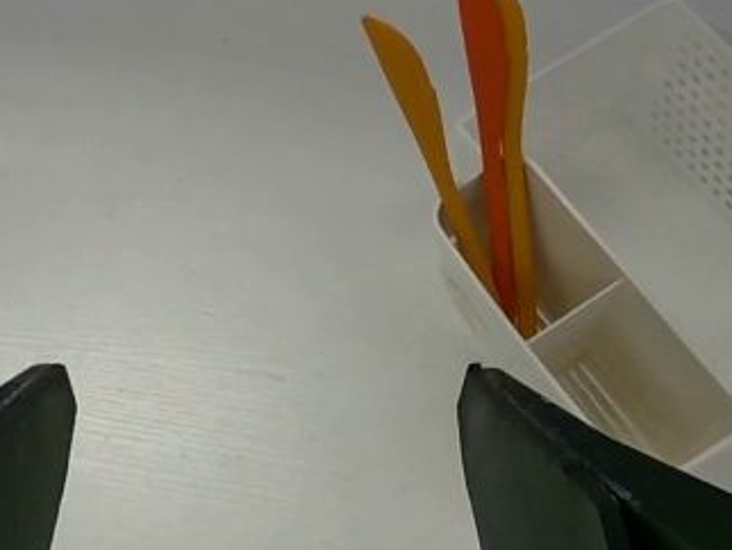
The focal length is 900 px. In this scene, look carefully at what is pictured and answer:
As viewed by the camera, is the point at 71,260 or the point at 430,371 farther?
the point at 71,260

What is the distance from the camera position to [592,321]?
35.1 cm

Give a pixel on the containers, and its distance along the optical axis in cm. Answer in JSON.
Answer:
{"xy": [724, 196], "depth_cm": 46.3}

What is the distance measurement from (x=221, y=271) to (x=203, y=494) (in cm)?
11.8

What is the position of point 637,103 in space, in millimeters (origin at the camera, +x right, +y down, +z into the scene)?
(140, -89, 481)

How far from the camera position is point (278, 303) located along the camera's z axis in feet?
1.539

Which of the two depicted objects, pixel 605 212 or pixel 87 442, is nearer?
pixel 87 442

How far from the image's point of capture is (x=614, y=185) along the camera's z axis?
0.485 meters

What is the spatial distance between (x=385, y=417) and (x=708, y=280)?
17.3 centimetres

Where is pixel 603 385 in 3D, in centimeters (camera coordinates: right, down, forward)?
(10.1, 4.7, 40.1)

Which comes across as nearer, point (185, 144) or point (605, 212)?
point (605, 212)

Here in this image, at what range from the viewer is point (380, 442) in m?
0.438

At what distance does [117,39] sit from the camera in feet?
1.778

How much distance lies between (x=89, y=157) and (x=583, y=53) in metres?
0.278

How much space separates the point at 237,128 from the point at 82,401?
0.583ft

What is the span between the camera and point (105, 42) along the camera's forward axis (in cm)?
54.3

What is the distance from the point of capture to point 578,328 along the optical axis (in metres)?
0.347

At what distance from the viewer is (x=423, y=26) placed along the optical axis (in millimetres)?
536
